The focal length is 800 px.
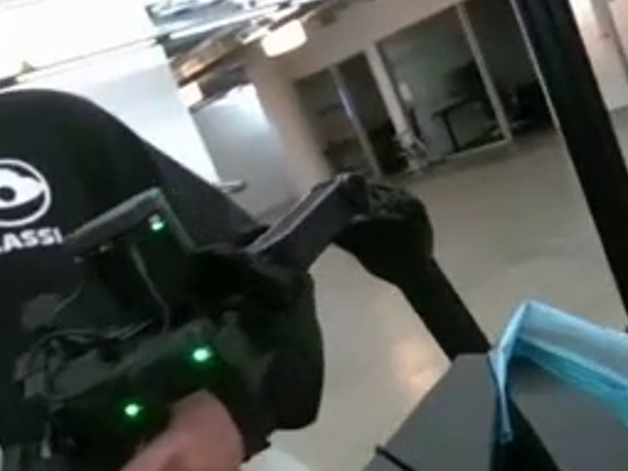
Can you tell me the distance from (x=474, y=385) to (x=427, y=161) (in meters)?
5.865

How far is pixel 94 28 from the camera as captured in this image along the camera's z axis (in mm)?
4995

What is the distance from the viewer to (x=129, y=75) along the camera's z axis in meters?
5.146

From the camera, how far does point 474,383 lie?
0.299 feet

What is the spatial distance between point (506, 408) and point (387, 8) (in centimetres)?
594.3

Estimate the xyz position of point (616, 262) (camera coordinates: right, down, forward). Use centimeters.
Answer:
(27.4, 2.5, 68.7)

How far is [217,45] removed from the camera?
17.971 ft

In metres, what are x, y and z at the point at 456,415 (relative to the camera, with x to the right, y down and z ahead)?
(0.015, 0.019, 0.082)

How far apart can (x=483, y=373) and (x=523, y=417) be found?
13 millimetres

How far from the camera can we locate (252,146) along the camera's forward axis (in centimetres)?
559.0

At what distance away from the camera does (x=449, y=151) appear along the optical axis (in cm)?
584.5

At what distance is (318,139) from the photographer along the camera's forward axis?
18.890 feet

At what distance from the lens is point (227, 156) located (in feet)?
18.085

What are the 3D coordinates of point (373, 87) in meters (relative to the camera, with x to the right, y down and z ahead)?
(0.452, -1.075, 5.808)

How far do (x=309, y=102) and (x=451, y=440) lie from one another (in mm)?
5758

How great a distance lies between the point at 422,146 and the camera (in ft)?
19.174
